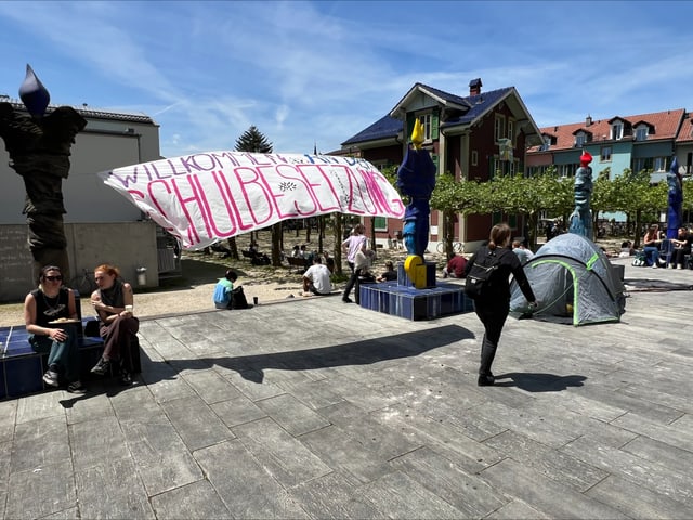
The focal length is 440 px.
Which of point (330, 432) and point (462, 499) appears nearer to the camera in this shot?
point (462, 499)

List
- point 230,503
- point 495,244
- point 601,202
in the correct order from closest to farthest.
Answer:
point 230,503 → point 495,244 → point 601,202

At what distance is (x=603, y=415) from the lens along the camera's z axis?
4.46m

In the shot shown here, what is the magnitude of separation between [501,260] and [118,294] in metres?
4.74

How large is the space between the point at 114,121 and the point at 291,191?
1686 centimetres

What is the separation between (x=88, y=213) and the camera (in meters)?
16.4

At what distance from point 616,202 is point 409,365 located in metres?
20.1

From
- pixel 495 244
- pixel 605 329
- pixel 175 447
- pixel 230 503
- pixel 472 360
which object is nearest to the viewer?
pixel 230 503

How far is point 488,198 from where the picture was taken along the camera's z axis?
1752cm

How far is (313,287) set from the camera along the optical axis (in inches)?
463

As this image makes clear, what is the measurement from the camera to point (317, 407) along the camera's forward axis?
4703 millimetres

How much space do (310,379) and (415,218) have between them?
5.01 m

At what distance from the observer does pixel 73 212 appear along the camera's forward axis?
629 inches

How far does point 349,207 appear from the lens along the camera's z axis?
21.1 feet

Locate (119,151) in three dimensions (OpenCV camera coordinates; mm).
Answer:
(-8523, -4089, 16391)

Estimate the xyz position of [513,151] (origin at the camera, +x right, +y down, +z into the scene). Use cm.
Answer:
(1144, -744, 2984)

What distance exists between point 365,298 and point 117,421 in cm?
610

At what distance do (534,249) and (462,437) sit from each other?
18178 mm

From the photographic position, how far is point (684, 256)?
16844 millimetres

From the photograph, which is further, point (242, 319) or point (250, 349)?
point (242, 319)

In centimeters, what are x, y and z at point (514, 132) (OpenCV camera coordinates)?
(1157, -874, 2997)

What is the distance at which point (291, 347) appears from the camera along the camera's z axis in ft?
22.8

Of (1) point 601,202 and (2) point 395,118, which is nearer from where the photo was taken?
(1) point 601,202
